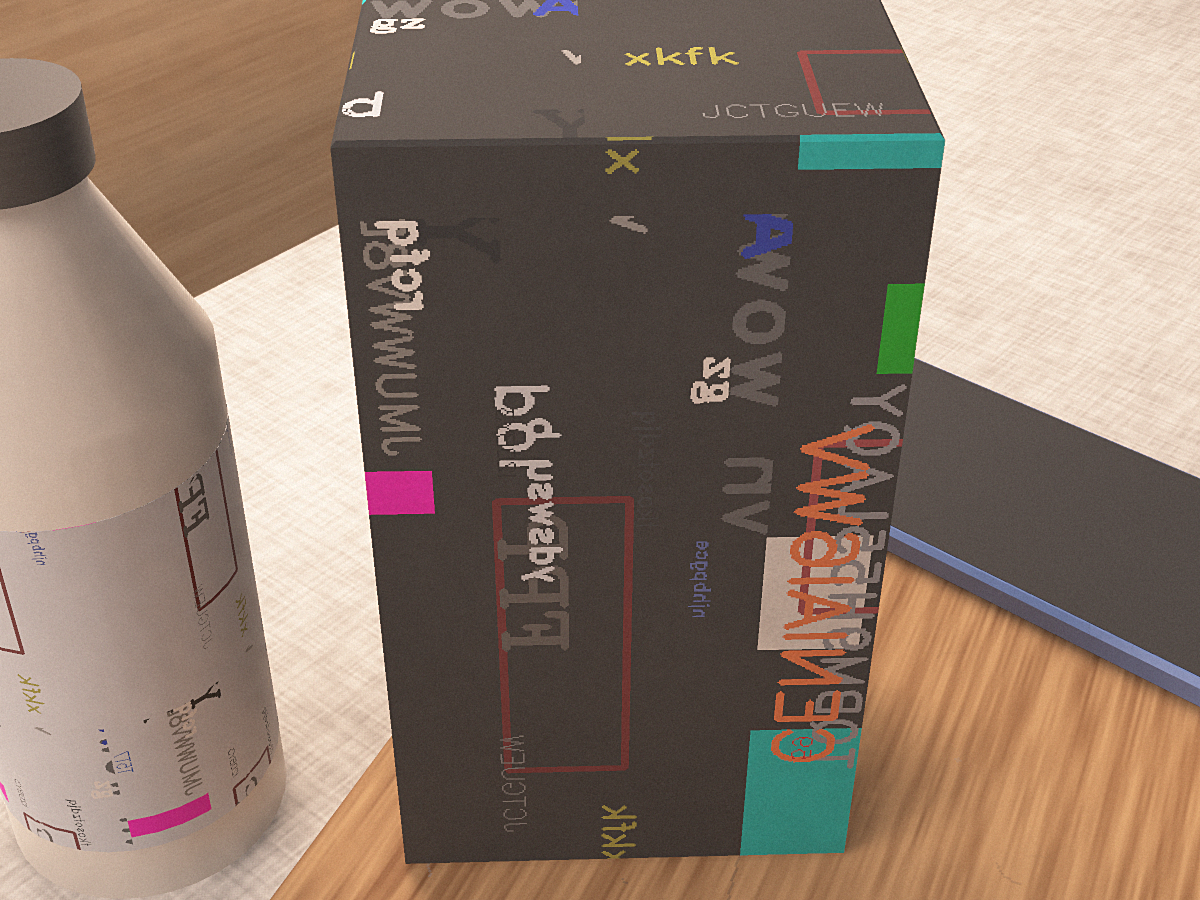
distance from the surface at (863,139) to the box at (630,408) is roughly 6.0 centimetres
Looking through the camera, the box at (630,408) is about 27.4 centimetres away.
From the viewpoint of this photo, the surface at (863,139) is 24.6 centimetres away.
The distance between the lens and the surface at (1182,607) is 39.6 centimetres.
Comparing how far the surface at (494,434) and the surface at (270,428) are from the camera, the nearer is the surface at (494,434).
